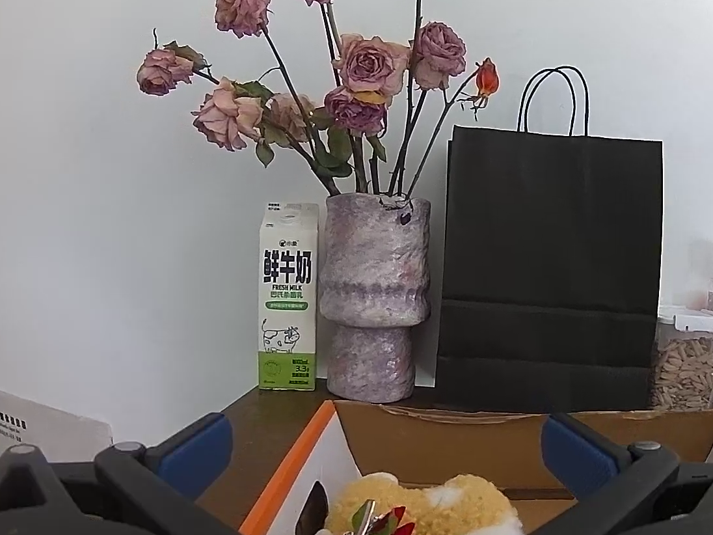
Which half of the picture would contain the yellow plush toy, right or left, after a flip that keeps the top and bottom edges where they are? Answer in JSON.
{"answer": "left"}
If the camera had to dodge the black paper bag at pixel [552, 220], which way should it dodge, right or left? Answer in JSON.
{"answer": "left"}
